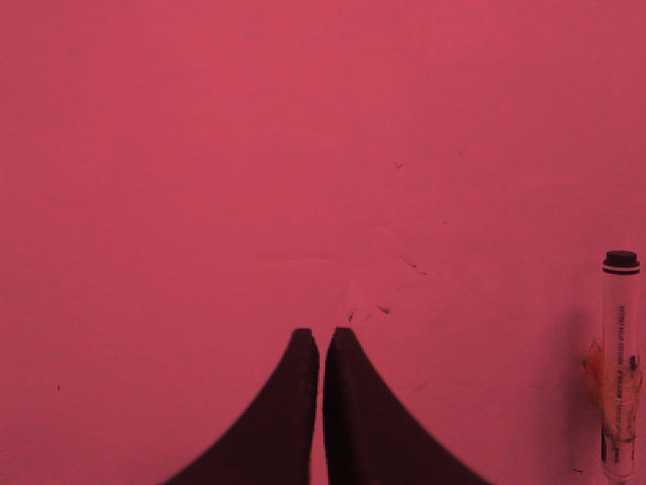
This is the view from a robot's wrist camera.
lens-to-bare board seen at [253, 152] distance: 24.3cm
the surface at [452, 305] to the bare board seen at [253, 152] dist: 12.8cm
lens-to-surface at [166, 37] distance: 23.6cm
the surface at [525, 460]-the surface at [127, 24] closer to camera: the surface at [127, 24]
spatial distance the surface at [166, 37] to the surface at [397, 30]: 11.0cm
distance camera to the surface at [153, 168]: 24.1cm
